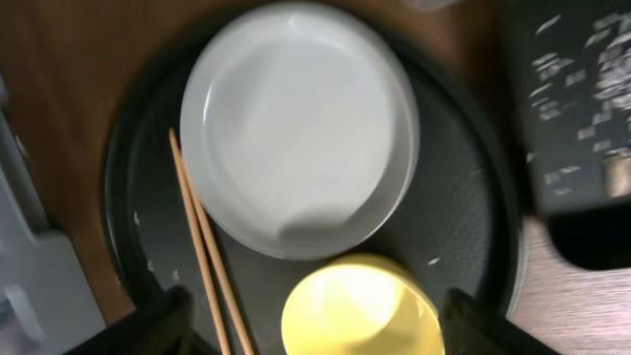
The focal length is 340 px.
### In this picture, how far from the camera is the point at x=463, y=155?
About 0.242 metres from the camera.

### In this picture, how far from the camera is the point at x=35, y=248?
About 0.345 metres from the camera.

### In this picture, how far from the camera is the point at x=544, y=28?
About 0.217 metres from the camera.

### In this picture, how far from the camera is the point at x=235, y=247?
About 0.314 metres from the camera.

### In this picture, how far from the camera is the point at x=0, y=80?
About 0.352 metres from the camera.

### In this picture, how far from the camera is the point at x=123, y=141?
About 0.313 metres from the camera.

